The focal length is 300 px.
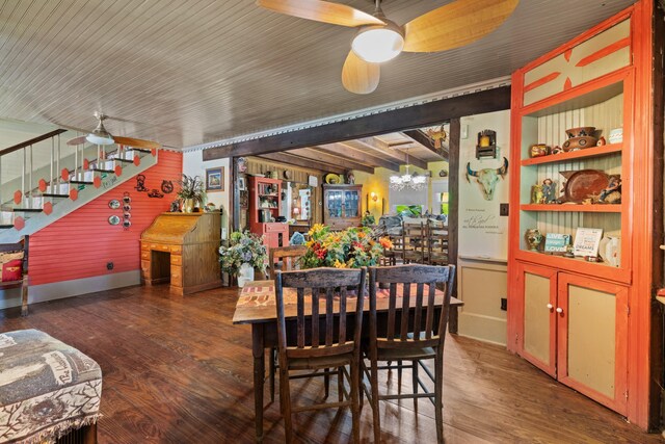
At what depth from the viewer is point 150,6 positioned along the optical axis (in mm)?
1938

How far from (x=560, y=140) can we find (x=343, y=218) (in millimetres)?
6201

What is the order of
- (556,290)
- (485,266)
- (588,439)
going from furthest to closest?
(485,266)
(556,290)
(588,439)

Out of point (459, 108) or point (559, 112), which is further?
point (459, 108)

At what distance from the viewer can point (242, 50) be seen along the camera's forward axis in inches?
96.7

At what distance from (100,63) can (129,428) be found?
290 cm

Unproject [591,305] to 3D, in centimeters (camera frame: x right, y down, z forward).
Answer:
(185, 59, 216)

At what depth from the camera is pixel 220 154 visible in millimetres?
5508

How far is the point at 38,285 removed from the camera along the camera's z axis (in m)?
4.49

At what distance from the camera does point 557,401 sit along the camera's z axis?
212 cm

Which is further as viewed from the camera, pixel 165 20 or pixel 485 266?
pixel 485 266

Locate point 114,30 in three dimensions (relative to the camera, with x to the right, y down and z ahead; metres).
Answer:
(-1.57, -1.38, 2.19)

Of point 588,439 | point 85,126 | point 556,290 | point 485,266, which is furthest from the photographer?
point 85,126

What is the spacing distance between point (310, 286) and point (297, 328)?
0.84 feet

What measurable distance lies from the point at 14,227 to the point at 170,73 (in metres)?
3.49

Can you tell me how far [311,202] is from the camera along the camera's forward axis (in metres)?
8.18

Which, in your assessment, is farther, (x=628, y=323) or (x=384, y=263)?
(x=384, y=263)

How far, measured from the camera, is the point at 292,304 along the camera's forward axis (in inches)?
73.5

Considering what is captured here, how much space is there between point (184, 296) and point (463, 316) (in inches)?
157

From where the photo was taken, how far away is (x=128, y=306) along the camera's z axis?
4258mm

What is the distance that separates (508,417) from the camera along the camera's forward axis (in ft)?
6.42

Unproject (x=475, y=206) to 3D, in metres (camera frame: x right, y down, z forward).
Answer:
(1.47, -0.16, 3.12)

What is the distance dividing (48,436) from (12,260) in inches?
154
